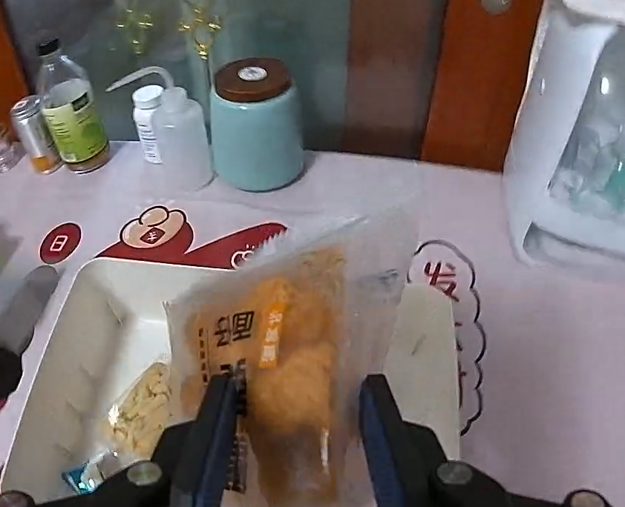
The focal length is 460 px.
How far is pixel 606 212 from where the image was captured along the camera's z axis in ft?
1.251

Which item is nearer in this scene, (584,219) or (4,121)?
(584,219)

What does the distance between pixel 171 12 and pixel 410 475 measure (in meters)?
0.585

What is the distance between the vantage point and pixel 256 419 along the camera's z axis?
4.37 inches

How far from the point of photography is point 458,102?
54.0cm

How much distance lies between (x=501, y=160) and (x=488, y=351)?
0.986ft

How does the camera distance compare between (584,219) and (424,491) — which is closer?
(424,491)

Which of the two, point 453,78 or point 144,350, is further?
point 453,78

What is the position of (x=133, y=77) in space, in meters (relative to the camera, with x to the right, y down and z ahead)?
(-0.254, -0.255, 0.579)

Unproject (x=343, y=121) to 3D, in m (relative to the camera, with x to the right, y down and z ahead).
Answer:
(0.044, -0.188, 0.625)

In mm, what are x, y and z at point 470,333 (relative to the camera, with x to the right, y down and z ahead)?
(157, 79, 425)

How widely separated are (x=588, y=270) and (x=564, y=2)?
30.0 centimetres

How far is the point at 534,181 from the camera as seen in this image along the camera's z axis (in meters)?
0.408

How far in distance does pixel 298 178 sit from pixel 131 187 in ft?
0.714

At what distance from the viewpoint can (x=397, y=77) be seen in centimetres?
55.2

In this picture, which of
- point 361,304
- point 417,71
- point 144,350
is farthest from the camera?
point 417,71

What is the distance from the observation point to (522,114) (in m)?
0.468

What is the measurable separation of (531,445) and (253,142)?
42.1 cm

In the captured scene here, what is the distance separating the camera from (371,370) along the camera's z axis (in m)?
0.119

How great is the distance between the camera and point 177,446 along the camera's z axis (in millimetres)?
88

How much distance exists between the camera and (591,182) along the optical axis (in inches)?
15.28

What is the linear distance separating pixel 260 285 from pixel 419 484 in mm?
74

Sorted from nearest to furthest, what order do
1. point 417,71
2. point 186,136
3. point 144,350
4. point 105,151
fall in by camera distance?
point 144,350
point 186,136
point 417,71
point 105,151
